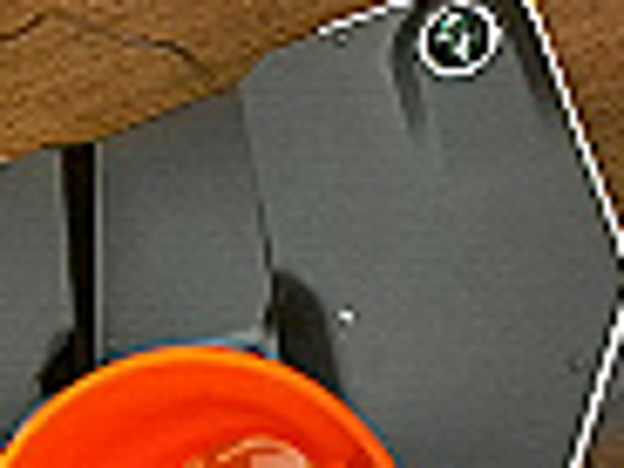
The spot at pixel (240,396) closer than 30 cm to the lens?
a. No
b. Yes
b. Yes
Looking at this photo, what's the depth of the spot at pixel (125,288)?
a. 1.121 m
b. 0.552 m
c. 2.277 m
b. 0.552 m
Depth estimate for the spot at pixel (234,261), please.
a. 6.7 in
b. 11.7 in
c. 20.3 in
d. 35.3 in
c. 20.3 in
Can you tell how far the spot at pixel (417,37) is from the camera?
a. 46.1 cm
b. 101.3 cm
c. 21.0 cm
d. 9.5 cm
a. 46.1 cm
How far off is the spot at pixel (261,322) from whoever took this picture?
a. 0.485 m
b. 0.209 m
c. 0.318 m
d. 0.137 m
a. 0.485 m
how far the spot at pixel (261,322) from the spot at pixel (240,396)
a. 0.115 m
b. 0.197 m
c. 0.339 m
c. 0.339 m
